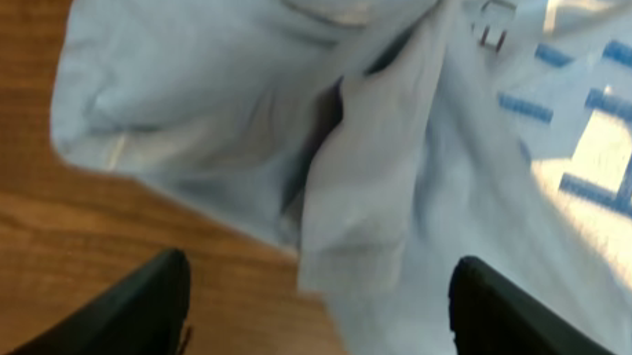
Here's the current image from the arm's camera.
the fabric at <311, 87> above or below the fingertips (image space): Above.
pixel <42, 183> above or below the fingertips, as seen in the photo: Above.
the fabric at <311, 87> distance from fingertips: 3.3 in.
